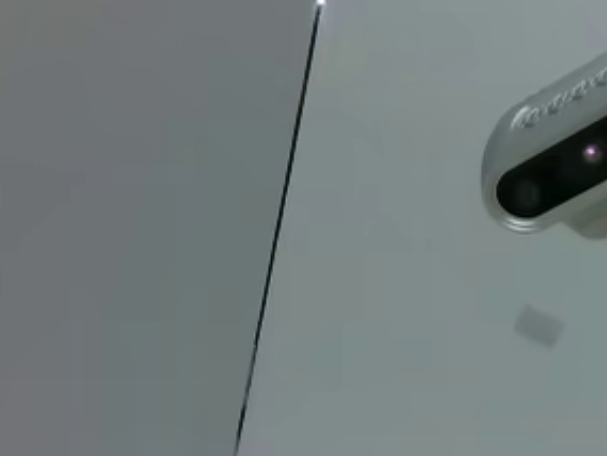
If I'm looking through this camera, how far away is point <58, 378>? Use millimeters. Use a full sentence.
From the viewpoint of this photo, point <58, 378> is 720 millimeters away.
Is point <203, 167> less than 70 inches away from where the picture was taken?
yes
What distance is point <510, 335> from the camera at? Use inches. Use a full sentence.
The camera is separated from point <510, 335> by 34.9 inches.
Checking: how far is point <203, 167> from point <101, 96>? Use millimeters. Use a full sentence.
A straight line from point <203, 167> to point <101, 96> would be 132 millimeters long.
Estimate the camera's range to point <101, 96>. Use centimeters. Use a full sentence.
Looking through the camera, point <101, 96> is about 72.0 centimeters away.
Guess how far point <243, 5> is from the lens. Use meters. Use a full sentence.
From the lens, point <243, 5> is about 0.861 meters away.
